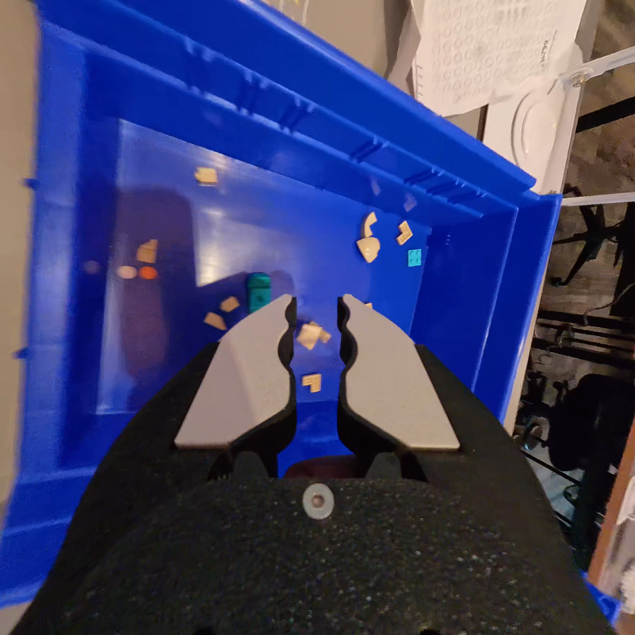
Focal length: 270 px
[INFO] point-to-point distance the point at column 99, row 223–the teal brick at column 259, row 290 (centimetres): 9.7
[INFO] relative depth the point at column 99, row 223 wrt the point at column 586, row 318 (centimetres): -122.7
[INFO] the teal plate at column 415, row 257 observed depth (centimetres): 26.6
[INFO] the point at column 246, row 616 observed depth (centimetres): 3.8
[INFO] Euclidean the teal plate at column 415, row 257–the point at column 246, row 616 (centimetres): 27.2
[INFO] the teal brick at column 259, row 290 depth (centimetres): 19.7
